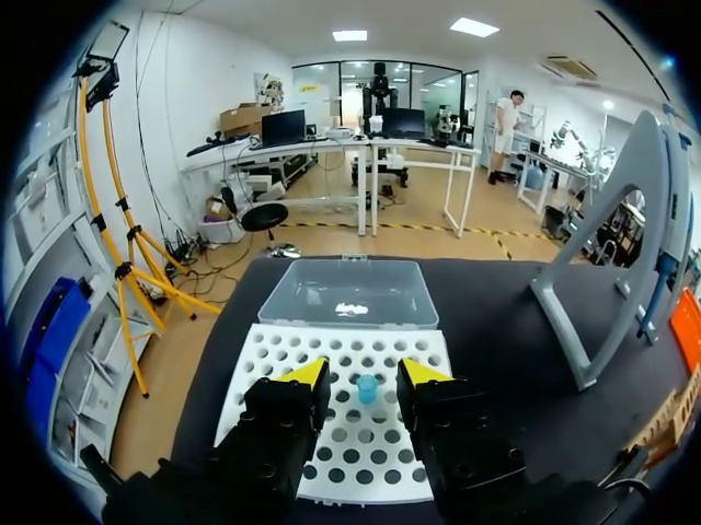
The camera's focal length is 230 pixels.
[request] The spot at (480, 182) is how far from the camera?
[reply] 310 cm
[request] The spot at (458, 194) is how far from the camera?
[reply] 259 cm
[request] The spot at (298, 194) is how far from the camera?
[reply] 266 cm
